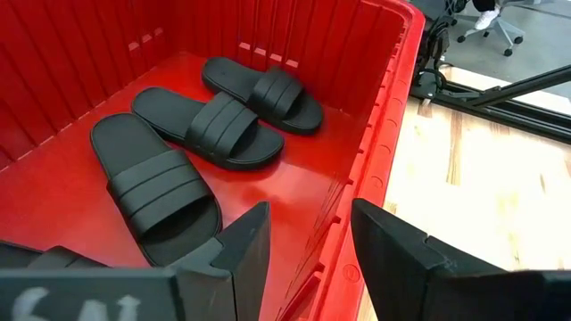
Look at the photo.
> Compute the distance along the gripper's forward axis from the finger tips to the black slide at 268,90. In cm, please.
38.0cm
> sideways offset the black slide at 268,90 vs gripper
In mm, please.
left 41mm
